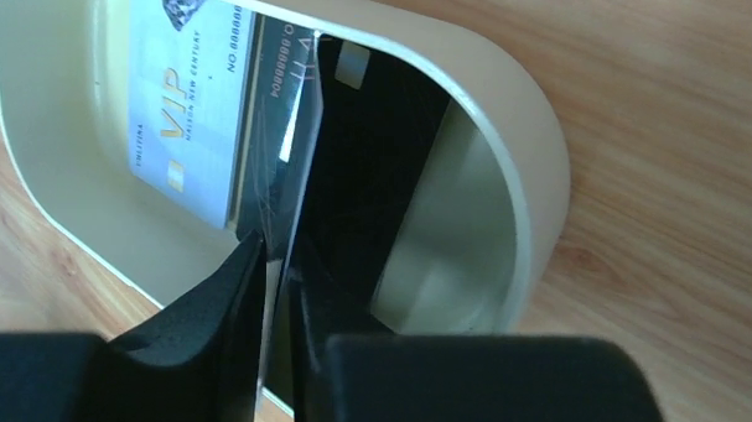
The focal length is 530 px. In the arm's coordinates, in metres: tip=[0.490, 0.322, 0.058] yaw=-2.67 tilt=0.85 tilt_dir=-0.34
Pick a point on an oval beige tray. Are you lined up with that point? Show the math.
Oval beige tray: at (535, 151)
Going straight down, the gripper lands at: (278, 242)
Error right in the image ≈ 0.065 m
Error up in the image ≈ 0.037 m
Image right, in the arm's axes = (cos(yaw), sin(yaw)) = (cos(-2.67), sin(-2.67)) = (-0.891, -0.454)
Image up, in the arm's axes = (-sin(yaw), cos(yaw)) = (0.454, -0.891)
Move = error right × image right + error up × image up = 0.065 × (-0.891, -0.454) + 0.037 × (0.454, -0.891) = (-0.041, -0.062) m
Target = tip + move = (0.490, 0.322) + (-0.041, -0.062) = (0.449, 0.260) m
Length of the move = √((-0.041)² + (-0.062)²) = 0.074 m
Lined up (within 0.02 m)? 0.074 ≥ 0.02, so no
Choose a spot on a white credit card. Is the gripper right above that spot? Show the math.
White credit card: at (176, 120)
Going straight down, the gripper lands at: (278, 242)
Error right in the image ≈ -0.055 m
Error up in the image ≈ 0.026 m
Image right, in the arm's axes = (cos(yaw), sin(yaw)) = (cos(-2.67), sin(-2.67)) = (-0.891, -0.454)
Image up, in the arm's axes = (-sin(yaw), cos(yaw)) = (0.454, -0.891)
Move = error right × image right + error up × image up = -0.055 × (-0.891, -0.454) + 0.026 × (0.454, -0.891) = (0.061, 0.002) m
Target = tip + move = (0.490, 0.322) + (0.061, 0.002) = (0.551, 0.324) m
Length of the move = √(0.061² + 0.002²) = 0.061 m
Lined up (within 0.02 m)? 0.061 ≥ 0.02, so no
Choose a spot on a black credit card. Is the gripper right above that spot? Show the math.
Black credit card: at (290, 137)
Going straight down, the gripper lands at: (278, 242)
Error right in the image ≈ 0.002 m
Error up in the image ≈ 0.029 m
Image right, in the arm's axes = (cos(yaw), sin(yaw)) = (cos(-2.67), sin(-2.67)) = (-0.891, -0.454)
Image up, in the arm's axes = (-sin(yaw), cos(yaw)) = (0.454, -0.891)
Move = error right × image right + error up × image up = 0.002 × (-0.891, -0.454) + 0.029 × (0.454, -0.891) = (0.011, -0.027) m
Target = tip + move = (0.490, 0.322) + (0.011, -0.027) = (0.501, 0.295) m
Length of the move = √(0.011² + (-0.027)²) = 0.029 m
Lined up (within 0.02 m)? 0.029 ≥ 0.02, so no
